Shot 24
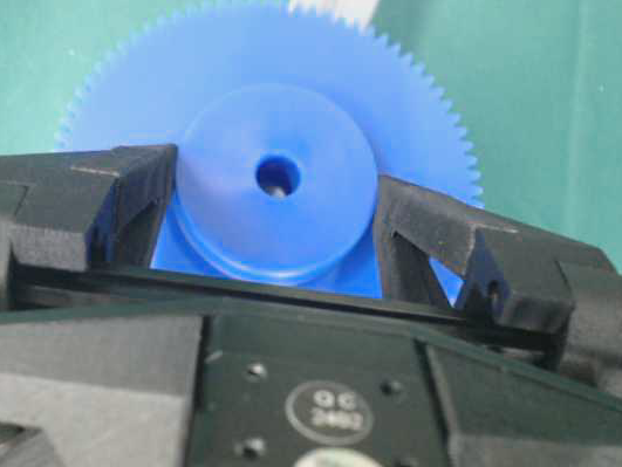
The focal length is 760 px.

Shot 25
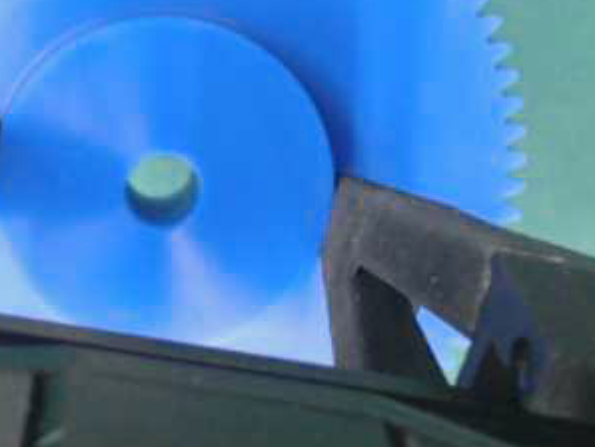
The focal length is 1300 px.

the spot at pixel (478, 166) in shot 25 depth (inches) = 7.4
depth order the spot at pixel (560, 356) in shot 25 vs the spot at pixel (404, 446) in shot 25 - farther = spot at pixel (560, 356) in shot 25
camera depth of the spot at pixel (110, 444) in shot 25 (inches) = 3.5
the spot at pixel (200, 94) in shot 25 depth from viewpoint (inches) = 7.1
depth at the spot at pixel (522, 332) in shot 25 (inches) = 5.0
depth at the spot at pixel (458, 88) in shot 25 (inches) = 7.3
